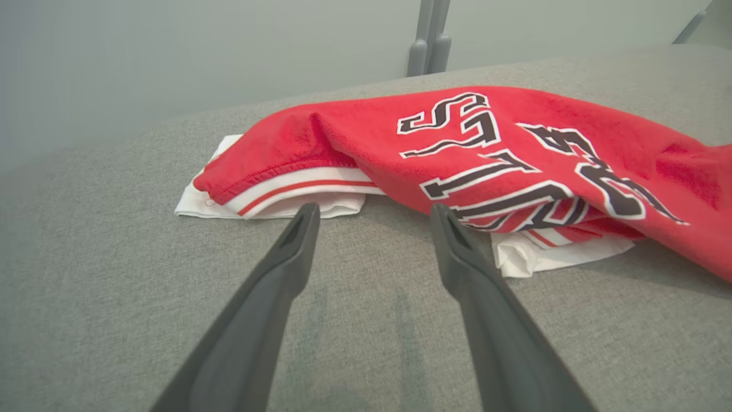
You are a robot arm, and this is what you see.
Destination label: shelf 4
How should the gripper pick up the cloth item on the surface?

Pinch a raised fold of the fabric gently and lift it slowly so it doesn't snag.

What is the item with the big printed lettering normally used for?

It is normally worn on the body as clothing, often for sports or to support a team.

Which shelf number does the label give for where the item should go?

The label says it should go on shelf 4.

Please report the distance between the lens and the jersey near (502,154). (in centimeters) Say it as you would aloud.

Sixteen centimetres

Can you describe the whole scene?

A crumpled red garment with black and white lettering lies on a grey surface, with white fabric showing beneath it. Two grey gripper fingers reach in from the bottom of the view, and a plain pale grey background is behind the surface.

